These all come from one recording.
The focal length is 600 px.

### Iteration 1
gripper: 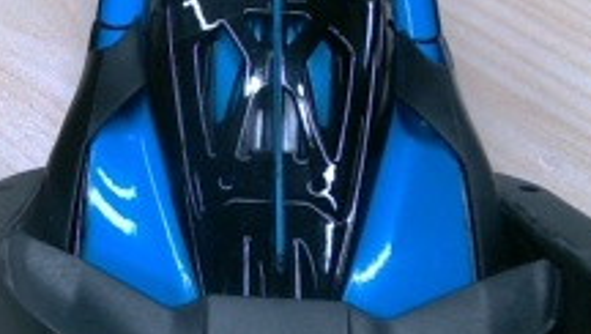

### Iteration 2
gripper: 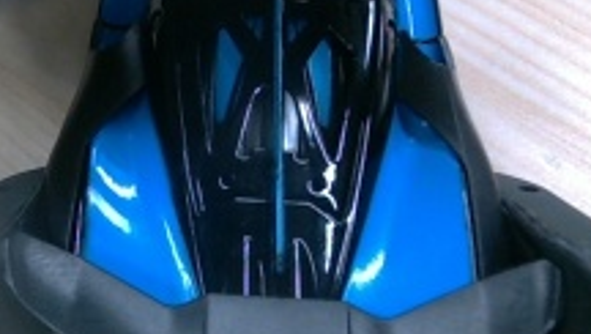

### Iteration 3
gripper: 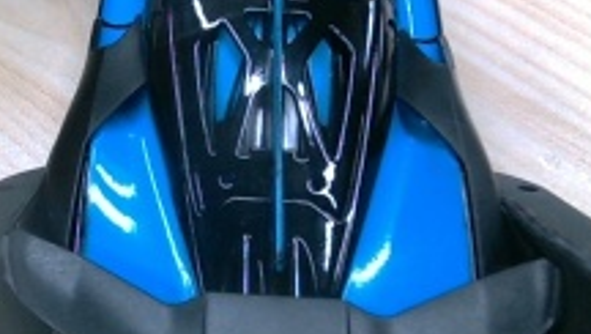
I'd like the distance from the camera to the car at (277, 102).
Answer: about 0.078 meters
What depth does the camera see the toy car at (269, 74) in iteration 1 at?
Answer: about 0.078 meters
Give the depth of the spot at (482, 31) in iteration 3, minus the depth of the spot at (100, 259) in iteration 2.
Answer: 0.077 meters
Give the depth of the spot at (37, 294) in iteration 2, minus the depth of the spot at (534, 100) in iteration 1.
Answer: -0.072 meters
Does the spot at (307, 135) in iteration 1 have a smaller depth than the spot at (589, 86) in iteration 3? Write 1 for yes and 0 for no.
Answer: 1
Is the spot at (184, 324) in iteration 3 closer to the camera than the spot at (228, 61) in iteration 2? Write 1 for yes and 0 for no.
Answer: 1
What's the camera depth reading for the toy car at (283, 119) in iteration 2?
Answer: about 0.077 meters
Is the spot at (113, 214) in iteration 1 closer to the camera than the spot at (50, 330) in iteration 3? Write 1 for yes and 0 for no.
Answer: 1
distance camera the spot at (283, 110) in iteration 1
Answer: about 0.077 meters
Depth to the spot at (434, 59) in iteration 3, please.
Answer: about 0.089 meters
